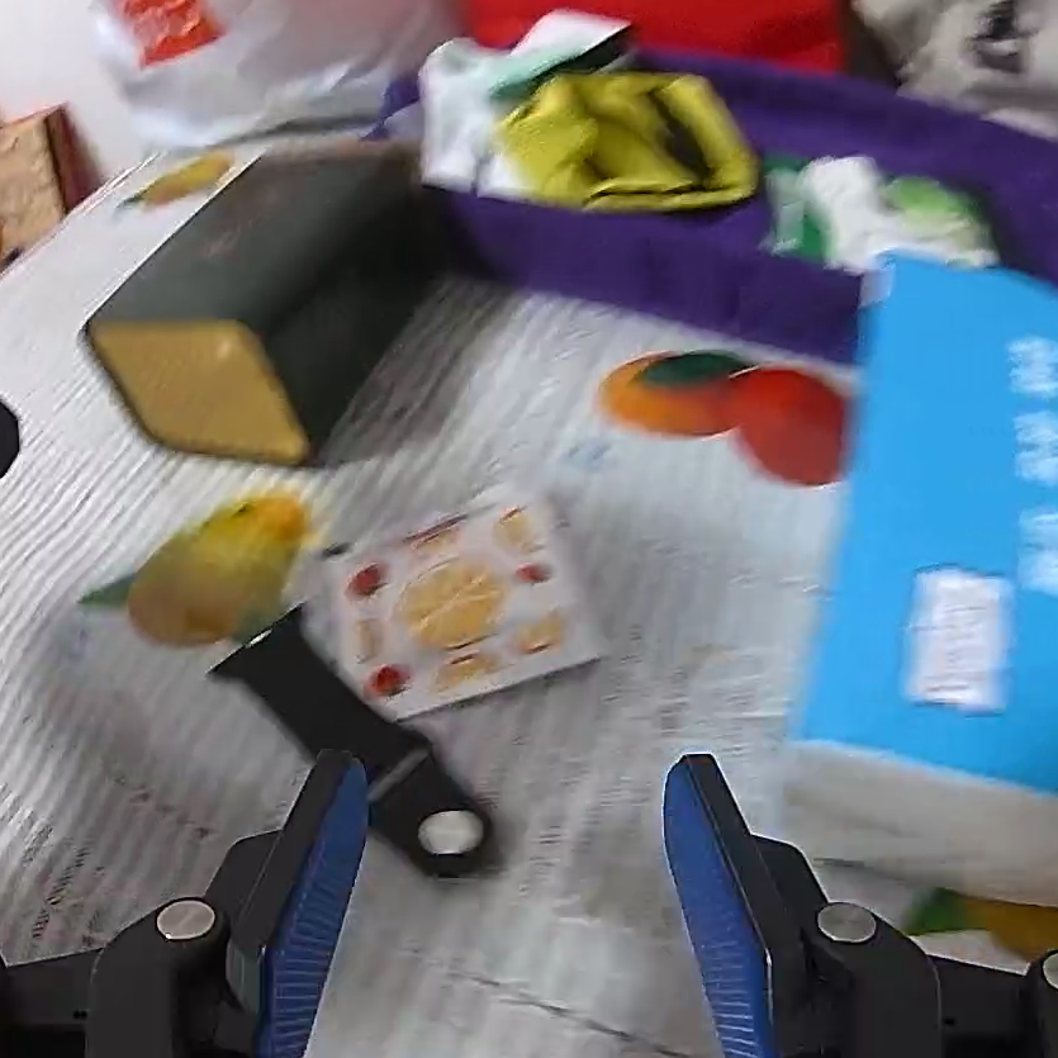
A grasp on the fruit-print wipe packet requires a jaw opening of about 7 cm.
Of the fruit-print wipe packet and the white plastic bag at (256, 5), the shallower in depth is the fruit-print wipe packet.
